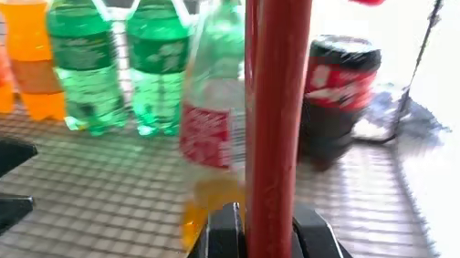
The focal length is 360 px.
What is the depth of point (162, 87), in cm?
34.1
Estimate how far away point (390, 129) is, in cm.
38.4
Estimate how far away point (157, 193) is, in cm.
30.4
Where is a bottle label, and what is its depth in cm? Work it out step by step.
Position in the image: (152, 56)
Edges: (156, 73), (157, 40)
Span in pixels = sqrt((157 - 156)^2 + (73 - 40)^2) = 33 px
Real span: about 2.9 cm
Distance = focal length * real span / span in pixels = 360 * 2.9 / 33 = 31.6 cm
